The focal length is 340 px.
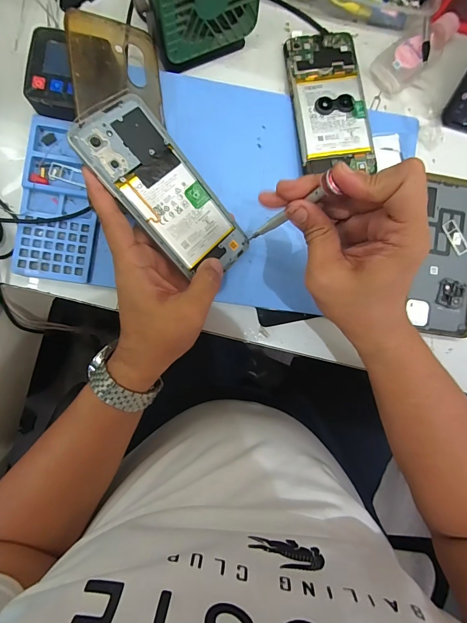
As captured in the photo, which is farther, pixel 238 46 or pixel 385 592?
pixel 238 46

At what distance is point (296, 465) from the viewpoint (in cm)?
33.2

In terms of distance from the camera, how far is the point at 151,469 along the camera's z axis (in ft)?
1.121

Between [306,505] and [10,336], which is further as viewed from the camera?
[10,336]

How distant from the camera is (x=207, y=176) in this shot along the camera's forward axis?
340 millimetres

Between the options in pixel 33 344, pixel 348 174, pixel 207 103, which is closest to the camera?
pixel 348 174

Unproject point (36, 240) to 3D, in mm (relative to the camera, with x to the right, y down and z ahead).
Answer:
(-185, -67, 317)

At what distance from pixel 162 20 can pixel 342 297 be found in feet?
0.895

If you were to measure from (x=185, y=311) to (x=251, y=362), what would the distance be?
400mm

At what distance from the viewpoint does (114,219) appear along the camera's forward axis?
0.860 feet

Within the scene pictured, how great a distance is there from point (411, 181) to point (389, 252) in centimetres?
4.2

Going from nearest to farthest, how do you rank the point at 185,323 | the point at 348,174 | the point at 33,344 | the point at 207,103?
the point at 348,174 → the point at 185,323 → the point at 207,103 → the point at 33,344

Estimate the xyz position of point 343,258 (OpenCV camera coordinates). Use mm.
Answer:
(77, -37, 237)

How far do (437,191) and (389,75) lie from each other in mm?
131

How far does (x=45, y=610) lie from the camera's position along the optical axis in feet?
0.578

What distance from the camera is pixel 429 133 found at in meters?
0.362

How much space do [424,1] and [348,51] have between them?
0.323ft

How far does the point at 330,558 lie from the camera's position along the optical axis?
23.8cm

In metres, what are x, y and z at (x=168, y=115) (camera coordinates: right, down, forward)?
(-0.065, -0.195, 0.337)

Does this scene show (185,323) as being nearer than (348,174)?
No

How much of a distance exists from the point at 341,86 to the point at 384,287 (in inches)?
9.56

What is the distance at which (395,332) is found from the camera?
247 mm

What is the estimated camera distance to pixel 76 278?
0.320 metres
